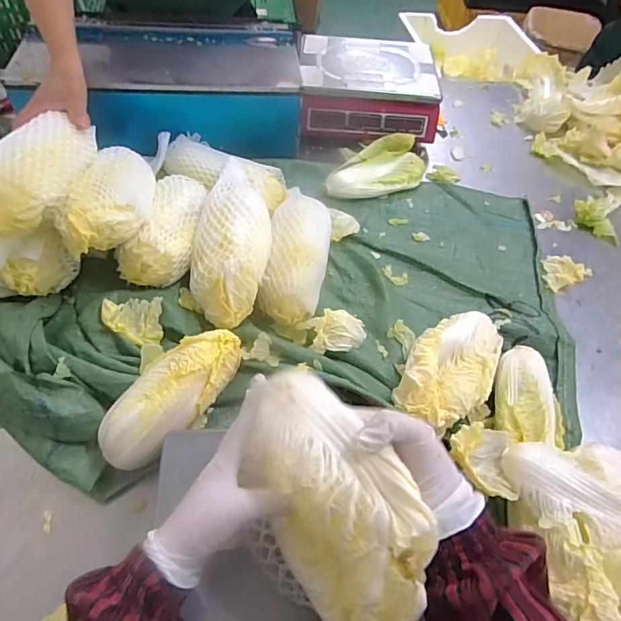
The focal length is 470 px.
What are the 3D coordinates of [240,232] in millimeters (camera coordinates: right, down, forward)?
(-102, -115, 687)

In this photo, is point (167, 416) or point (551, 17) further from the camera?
point (551, 17)

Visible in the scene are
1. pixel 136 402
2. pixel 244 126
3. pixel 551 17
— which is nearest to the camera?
pixel 136 402

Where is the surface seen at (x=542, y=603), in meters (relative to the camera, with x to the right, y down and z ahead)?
(0.157, 0.198, 0.317)

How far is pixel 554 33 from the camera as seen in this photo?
198.1cm

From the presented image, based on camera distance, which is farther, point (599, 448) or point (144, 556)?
point (599, 448)

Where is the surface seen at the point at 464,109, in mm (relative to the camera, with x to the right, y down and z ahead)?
(374, -489, 1139)

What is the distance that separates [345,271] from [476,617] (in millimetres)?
550

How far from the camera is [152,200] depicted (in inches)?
27.43

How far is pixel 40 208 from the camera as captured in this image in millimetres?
577

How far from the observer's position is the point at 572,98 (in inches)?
42.90

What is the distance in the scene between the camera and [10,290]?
2.099 feet

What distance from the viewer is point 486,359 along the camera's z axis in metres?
0.61

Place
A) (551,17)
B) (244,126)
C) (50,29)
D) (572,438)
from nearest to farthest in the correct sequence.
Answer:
1. (572,438)
2. (50,29)
3. (244,126)
4. (551,17)

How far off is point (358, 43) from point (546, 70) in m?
0.55

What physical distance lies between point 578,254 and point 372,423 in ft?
2.38

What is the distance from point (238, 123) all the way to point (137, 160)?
0.22 metres

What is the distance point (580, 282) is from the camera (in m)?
0.81

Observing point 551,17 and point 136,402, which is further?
point 551,17

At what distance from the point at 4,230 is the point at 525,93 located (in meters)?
1.20

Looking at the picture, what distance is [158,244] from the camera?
0.66 metres

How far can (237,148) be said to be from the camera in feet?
2.90

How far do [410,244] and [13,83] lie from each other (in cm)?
70.3
